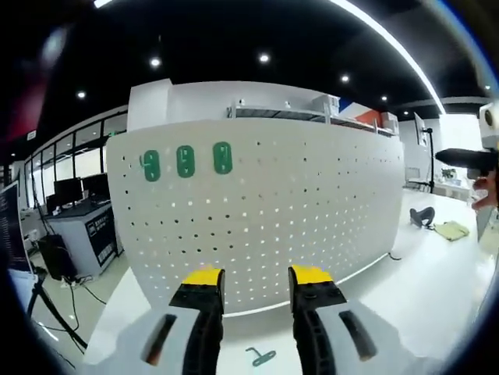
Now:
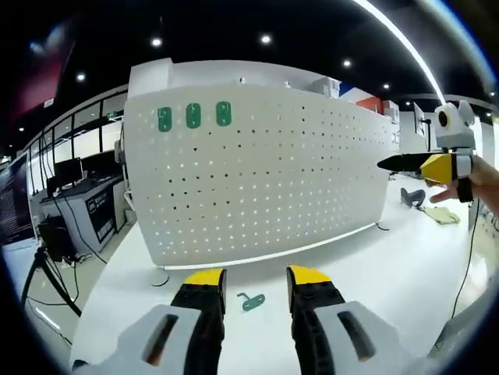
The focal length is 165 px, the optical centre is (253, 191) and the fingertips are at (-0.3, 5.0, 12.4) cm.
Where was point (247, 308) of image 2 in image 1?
[257, 364]
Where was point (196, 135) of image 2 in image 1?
[191, 185]
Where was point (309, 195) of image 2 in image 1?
[318, 232]
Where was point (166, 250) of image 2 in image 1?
[162, 294]
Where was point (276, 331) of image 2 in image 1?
out of view
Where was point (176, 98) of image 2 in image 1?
[164, 139]
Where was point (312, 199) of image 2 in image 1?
[320, 236]
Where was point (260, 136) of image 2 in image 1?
[263, 181]
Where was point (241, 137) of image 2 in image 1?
[243, 186]
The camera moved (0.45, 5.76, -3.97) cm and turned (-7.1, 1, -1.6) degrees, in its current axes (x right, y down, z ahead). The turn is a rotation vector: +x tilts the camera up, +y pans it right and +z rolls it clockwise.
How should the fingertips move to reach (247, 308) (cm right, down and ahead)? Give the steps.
In image 1: (257, 364)
Lens distortion: too large to triangulate
Depth ≈ 22.5 cm
Right of the camera ≈ -1.0 cm
Down from the camera ≈ 19.5 cm
From the fingertips = (right, down, depth) - fingertips = (-1.0, 19.5, 22.5) - (-0.3, 5.0, 12.4) = (-0.7, 14.5, 10.1) cm
Between the fingers? no
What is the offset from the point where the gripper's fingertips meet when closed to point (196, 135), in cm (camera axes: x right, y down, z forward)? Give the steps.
In image 1: (191, 185)
Lens distortion: too large to triangulate
Depth ≈ 25.9 cm
Right of the camera ≈ -9.7 cm
Down from the camera ≈ -9.5 cm
From the fingertips = (right, down, depth) - fingertips = (-9.7, -9.5, 25.9) - (-0.3, 5.0, 12.4) = (-9.4, -14.5, 13.5) cm
Between the fingers? no
